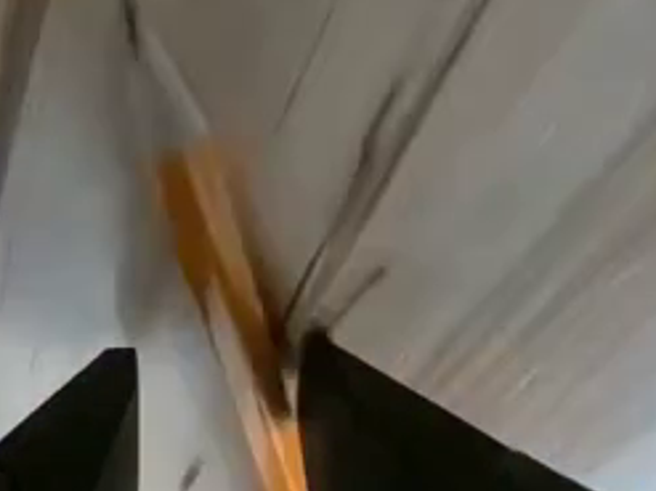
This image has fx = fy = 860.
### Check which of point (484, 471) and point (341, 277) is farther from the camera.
That's point (341, 277).

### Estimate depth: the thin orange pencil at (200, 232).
Looks like 3.7 inches.

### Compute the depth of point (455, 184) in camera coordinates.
About 3.5 inches.

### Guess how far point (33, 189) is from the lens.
Approximately 3.5 inches.

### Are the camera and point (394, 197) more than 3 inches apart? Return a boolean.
True

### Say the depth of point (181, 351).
Maybe 4.2 inches.

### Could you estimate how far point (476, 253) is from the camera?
It's 3.8 inches away.

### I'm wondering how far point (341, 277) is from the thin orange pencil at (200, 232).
That's roughly 0.6 inches.

